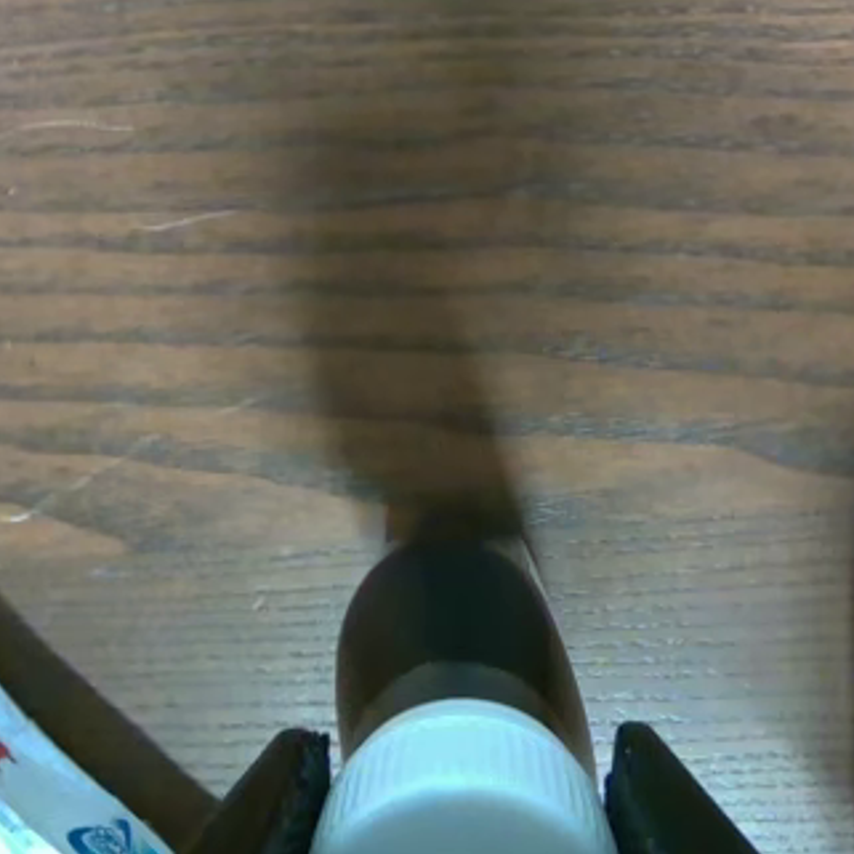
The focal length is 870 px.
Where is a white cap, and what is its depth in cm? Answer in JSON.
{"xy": [464, 842], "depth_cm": 7.1}
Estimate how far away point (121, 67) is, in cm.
17.9
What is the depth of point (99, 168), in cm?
18.1
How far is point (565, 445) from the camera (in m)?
0.18
